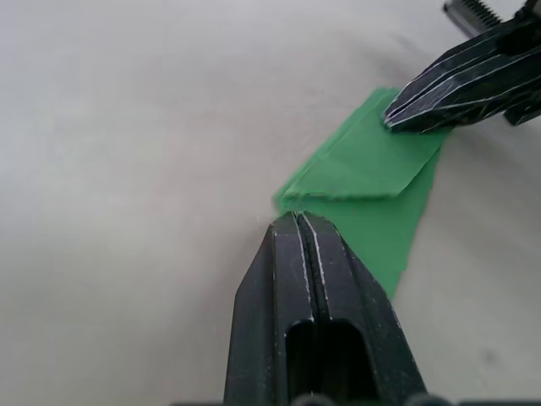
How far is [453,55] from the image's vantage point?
0.473 feet

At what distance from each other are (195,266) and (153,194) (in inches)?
1.16

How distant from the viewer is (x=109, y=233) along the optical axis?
0.101 metres

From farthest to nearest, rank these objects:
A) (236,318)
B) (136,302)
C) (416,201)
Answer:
(416,201) → (136,302) → (236,318)

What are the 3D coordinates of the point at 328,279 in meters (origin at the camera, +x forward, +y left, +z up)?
(0.063, -0.011, -0.015)

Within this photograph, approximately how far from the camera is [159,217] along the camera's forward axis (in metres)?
0.106

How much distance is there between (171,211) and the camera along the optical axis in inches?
4.25

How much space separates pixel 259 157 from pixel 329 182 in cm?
2.8

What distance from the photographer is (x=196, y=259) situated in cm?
10.0

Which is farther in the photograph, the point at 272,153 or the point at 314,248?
the point at 272,153

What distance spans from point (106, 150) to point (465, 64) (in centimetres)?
15.0

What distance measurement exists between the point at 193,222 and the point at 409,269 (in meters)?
0.072

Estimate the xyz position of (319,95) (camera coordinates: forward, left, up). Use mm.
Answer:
(162, -24, 52)

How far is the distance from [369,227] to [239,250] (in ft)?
0.149

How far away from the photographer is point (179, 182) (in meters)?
0.115

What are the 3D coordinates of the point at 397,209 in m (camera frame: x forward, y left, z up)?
(0.122, -0.047, -0.003)

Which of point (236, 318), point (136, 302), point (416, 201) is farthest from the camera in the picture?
point (416, 201)

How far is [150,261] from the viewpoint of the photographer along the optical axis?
0.097 metres

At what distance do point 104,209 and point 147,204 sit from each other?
1.3cm

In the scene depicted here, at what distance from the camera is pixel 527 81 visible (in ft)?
0.440

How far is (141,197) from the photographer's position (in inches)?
4.30

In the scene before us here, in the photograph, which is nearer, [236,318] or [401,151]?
[236,318]

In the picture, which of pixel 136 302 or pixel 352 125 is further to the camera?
pixel 352 125
